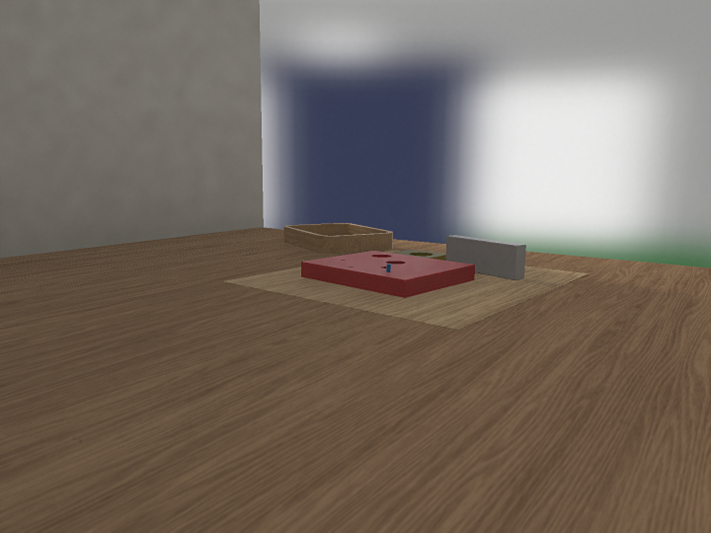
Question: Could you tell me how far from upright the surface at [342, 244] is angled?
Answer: 0 deg

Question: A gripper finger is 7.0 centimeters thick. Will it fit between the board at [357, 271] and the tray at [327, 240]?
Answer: yes

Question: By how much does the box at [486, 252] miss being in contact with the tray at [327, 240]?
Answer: 16.5 centimeters

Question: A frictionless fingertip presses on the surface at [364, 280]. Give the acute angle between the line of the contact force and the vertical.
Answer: 90 deg

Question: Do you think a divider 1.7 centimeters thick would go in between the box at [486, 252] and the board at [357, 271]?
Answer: yes

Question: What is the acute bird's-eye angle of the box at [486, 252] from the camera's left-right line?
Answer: 53 deg

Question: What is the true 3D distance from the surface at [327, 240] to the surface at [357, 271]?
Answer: 25.3 centimeters

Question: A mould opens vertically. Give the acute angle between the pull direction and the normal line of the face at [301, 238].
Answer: 90 deg

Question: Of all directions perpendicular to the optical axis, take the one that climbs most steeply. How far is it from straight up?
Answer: 10 deg

